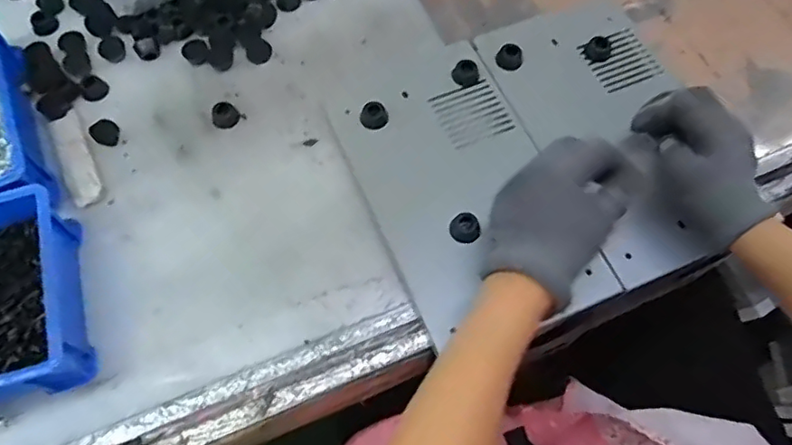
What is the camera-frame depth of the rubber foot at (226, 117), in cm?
54.1
